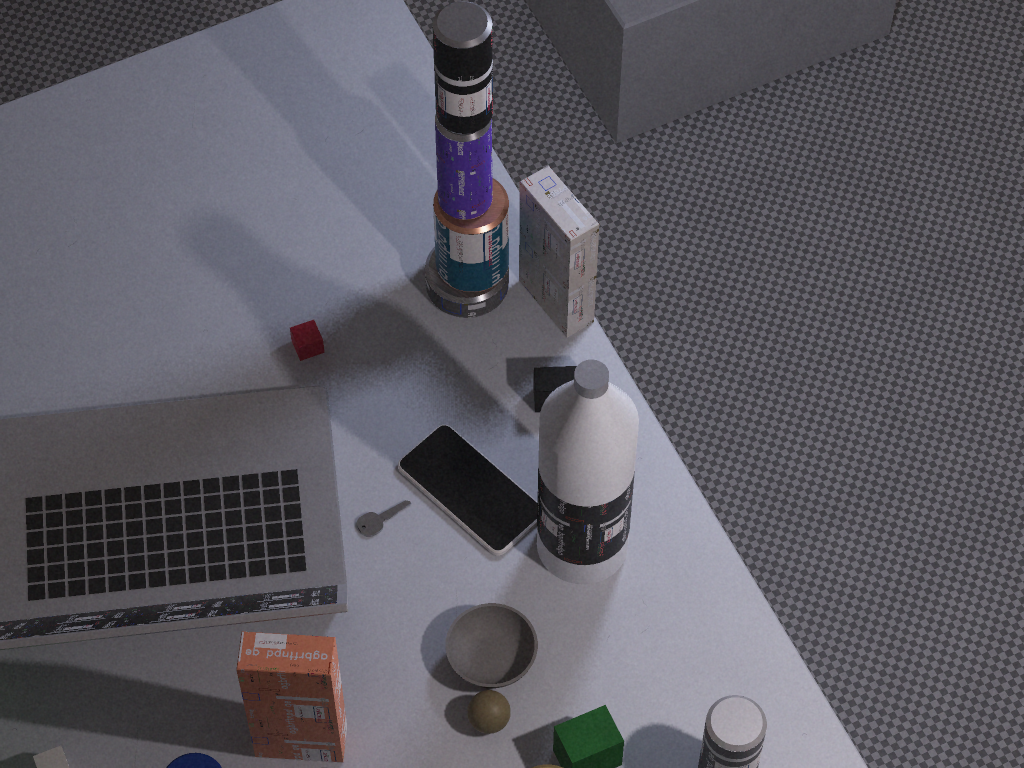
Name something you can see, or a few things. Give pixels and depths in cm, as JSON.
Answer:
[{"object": "bottle", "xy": [586, 476], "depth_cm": 222.2}, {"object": "box", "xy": [558, 251], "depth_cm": 244.1}]

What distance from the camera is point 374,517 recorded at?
243.5 cm

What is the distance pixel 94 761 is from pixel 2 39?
1.61 meters

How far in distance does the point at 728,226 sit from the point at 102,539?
4.302ft

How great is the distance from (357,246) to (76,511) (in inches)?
16.18

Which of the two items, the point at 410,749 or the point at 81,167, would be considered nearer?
the point at 410,749

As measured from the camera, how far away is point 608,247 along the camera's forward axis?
3447 mm

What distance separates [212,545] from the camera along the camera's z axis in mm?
2409

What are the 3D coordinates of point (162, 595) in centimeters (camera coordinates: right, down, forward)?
(-33.0, 20.0, 238.1)

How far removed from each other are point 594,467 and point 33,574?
1.862 ft

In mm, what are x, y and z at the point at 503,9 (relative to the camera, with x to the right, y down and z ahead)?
(-12, -545, 3665)

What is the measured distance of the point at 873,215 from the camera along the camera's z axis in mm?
3476

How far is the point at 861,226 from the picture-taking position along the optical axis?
3.47m

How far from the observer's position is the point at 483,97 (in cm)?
229.1

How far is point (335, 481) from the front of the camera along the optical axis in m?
2.45

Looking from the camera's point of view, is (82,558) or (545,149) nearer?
(82,558)

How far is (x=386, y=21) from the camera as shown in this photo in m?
2.76
